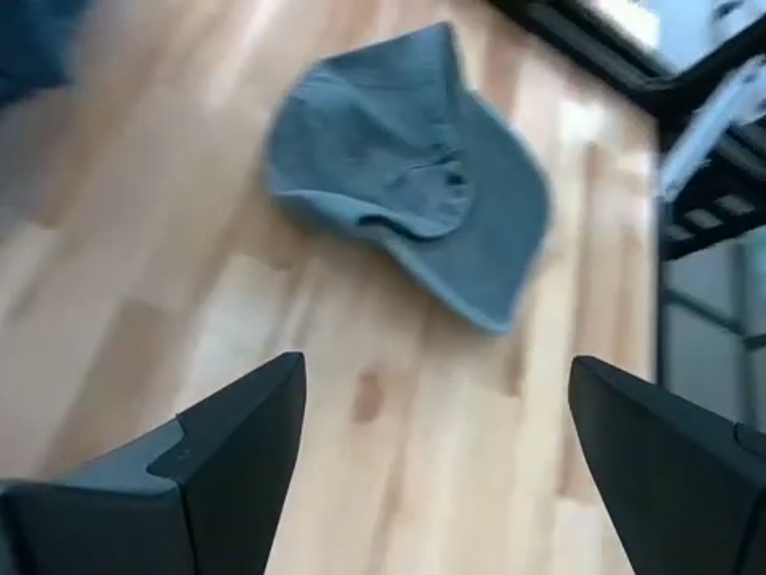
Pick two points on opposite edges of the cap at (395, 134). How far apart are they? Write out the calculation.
True size ≈ 21.4 cm
Edges: (302, 77), (544, 225)
Apparent size = √((544 − 302)² + (225 − 77)²) = 284 px
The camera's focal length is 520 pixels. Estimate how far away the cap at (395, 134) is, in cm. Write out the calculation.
Depth = focal length × true size ÷ apparent size = 520 × 21.4 ÷ 284 = 39.2 cm
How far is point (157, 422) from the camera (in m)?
0.271
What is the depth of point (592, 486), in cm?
39.1
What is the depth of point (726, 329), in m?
2.105
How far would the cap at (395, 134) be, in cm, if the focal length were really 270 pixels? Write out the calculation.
Depth = focal length × true size ÷ apparent size = 270 × 21.4 ÷ 284 = 20.3 cm
